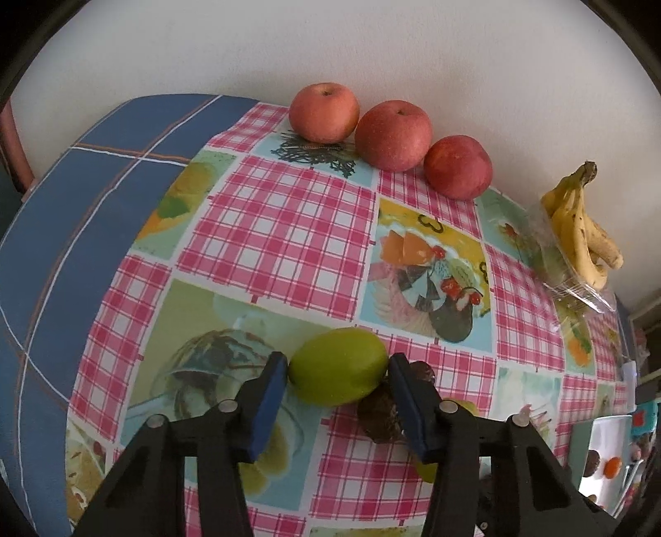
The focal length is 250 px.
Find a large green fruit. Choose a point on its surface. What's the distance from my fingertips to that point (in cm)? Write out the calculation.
Where the fingertips would meet: pixel (334, 356), depth: about 13.1 cm
Large green fruit: pixel (341, 366), depth: about 11.0 cm
Ahead = object depth - fingertip depth = 11.0 - 13.1 = -2.1 cm
Right of the fingertips: about 0.3 cm
Down from the fingertips: about -0.1 cm
Straight-line distance = sqrt(ahead^2 + right^2 + down^2) = sqrt((-2.1)^2 + 0.3^2 + (-0.1)^2) = 2.1 cm
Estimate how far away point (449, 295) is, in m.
0.18
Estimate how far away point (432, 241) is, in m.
0.20
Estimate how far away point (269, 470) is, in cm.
11.0
